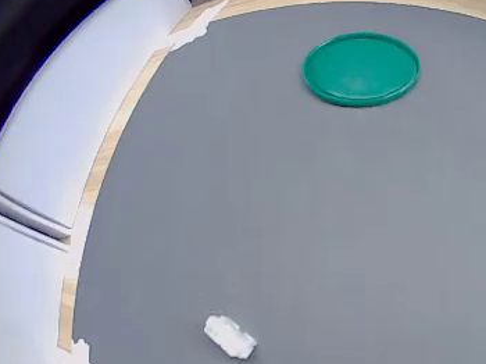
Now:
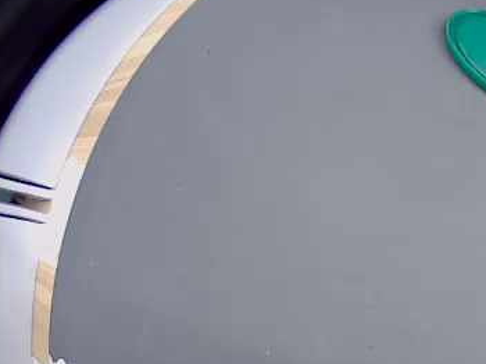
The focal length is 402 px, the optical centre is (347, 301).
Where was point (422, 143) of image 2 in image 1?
[283, 152]
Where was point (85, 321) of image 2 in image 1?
[98, 306]
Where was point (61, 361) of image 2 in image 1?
[81, 340]
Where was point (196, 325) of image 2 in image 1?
[163, 289]
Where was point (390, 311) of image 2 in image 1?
[268, 256]
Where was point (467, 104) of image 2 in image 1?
[315, 117]
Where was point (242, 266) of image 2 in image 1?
[186, 248]
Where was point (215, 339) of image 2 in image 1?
[173, 295]
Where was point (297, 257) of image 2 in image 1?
[214, 236]
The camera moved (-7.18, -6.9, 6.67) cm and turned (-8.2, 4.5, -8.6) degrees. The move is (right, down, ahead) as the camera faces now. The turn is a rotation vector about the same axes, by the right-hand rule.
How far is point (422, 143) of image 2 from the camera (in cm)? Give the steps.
In image 1: (283, 152)
Lens distortion: too large to triangulate
Estimated depth ≈ 14.7 cm
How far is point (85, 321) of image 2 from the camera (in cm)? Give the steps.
In image 1: (98, 306)
Lens distortion: too large to triangulate
Estimated depth ≈ 15.2 cm
